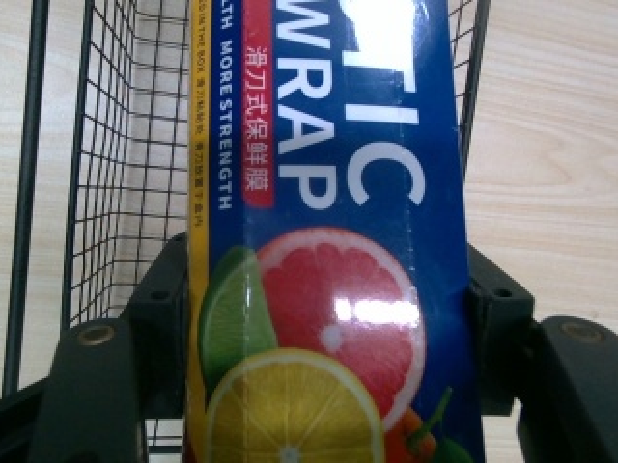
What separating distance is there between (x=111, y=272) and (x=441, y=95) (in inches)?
7.78

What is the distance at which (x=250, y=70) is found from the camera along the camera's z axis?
0.255 ft

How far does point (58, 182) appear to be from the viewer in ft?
0.693

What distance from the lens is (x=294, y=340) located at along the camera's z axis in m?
0.072

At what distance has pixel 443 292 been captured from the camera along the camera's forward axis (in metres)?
0.079

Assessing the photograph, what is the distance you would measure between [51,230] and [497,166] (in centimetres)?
26.3

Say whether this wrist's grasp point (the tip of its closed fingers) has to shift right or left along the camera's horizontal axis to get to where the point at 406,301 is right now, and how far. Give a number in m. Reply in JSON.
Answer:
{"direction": "right", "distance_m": 0.018}

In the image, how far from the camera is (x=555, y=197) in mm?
281

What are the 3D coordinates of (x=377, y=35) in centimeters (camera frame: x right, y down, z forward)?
(1.3, -3.8, 8.3)

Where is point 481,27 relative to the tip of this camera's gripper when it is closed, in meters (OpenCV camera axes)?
(0.068, -0.088, 0.057)

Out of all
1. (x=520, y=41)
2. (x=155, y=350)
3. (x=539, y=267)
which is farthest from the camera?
(x=539, y=267)

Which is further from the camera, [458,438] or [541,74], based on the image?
[541,74]

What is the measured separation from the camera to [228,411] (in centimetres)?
7.0

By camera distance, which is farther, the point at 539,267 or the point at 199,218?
the point at 539,267

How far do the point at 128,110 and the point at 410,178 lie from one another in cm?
17.8

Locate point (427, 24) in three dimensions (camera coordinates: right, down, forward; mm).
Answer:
(23, -41, 85)

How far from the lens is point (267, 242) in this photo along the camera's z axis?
0.074 metres

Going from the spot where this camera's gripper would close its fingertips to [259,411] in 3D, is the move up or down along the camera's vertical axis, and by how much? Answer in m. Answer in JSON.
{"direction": "down", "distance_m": 0.023}

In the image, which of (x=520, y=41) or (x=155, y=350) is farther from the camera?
(x=520, y=41)

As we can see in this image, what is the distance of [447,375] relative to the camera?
0.076 meters

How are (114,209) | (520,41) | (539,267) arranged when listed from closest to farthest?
(114,209)
(520,41)
(539,267)

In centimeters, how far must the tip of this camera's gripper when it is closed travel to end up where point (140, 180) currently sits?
14.4

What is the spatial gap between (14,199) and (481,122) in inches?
10.62

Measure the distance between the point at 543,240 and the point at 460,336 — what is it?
239 mm

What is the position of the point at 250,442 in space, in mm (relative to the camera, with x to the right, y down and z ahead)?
(-10, 36, 70)

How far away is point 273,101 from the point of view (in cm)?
7.7

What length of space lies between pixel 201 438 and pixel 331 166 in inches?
2.11
